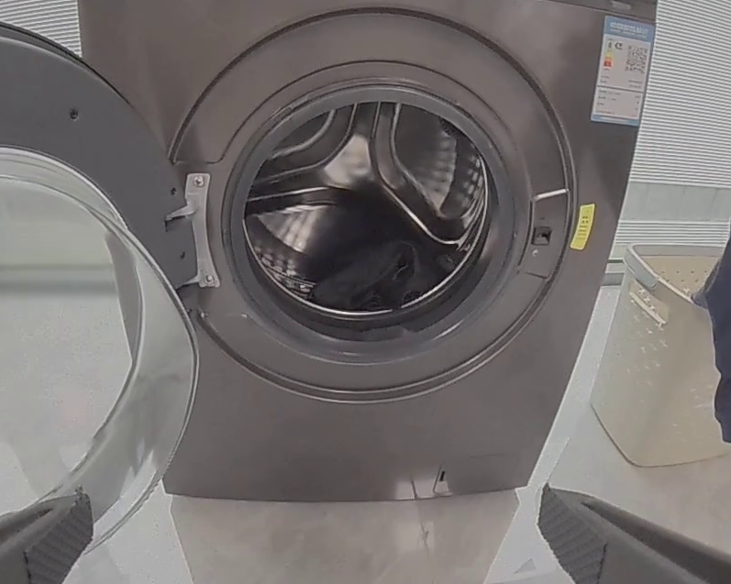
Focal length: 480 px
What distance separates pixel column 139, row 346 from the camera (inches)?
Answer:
About 14.2 in
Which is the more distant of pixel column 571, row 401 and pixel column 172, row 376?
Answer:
Pixel column 571, row 401
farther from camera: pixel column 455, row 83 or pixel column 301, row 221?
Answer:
Pixel column 301, row 221
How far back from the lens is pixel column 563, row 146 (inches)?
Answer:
About 18.8 in
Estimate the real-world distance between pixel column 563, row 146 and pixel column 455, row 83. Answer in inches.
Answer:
About 5.4 in
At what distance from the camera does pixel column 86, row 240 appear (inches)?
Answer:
About 12.4 in
